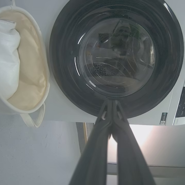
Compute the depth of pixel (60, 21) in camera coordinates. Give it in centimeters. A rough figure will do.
Its depth is about 42 centimeters.

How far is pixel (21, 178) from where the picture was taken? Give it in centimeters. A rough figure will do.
Its depth is about 75 centimeters.

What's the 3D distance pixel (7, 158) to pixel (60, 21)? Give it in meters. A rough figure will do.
It's about 0.65 meters.

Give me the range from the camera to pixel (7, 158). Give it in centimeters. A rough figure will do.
65 centimeters.

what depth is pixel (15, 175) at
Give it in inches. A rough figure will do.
Maybe 28 inches.

